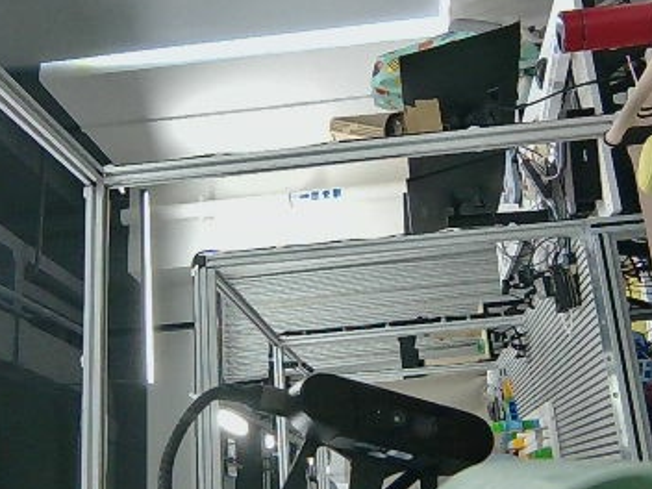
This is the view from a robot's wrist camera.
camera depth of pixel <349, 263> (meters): 2.40
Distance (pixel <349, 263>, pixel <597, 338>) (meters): 0.70
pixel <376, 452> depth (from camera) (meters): 0.36
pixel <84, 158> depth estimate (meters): 1.39
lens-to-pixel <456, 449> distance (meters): 0.35
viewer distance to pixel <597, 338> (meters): 2.09
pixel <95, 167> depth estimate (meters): 1.44
